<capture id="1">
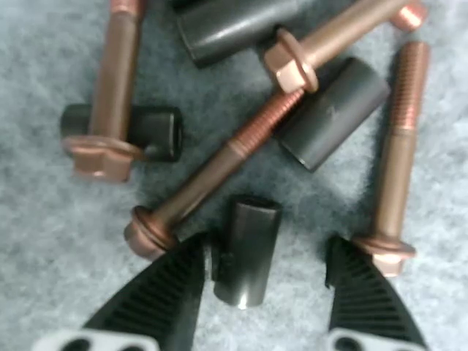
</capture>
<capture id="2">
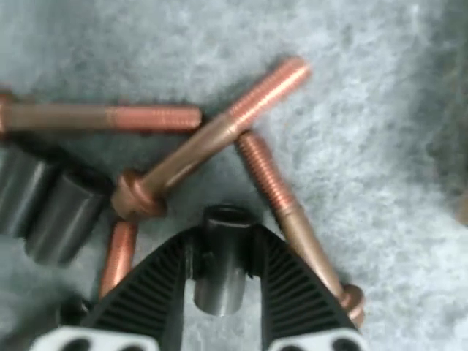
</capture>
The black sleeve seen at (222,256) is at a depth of 0.110 meters.
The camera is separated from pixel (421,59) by 0.104 meters.
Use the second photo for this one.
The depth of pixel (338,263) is 0.124 meters.
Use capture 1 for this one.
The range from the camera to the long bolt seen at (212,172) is 0.104 meters.
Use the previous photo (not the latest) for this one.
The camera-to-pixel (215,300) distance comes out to 0.123 meters.
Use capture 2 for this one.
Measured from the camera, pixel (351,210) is 0.118 meters away.
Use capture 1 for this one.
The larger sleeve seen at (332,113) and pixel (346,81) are 0.010 meters apart.
